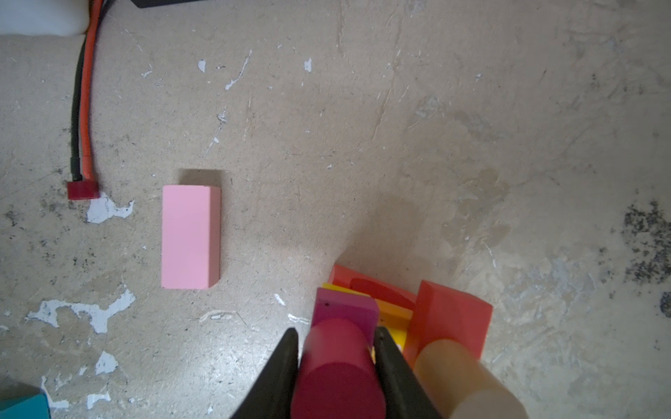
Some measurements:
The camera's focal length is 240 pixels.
- To be at the tan cylinder, must the pink block at (192,204) go farther from the camera or closer to it?
- closer
- To be placed on the pink block at (192,204), does the red block at (451,315) have to go down or up in the frame?
- up
- To get the tan cylinder over to the pink block at (192,204), would it have to go right or left in the image?
- left
- Keeping the pink block at (192,204) where it is, which way must the red block at (451,315) be moved to reach it, right or left?
- left
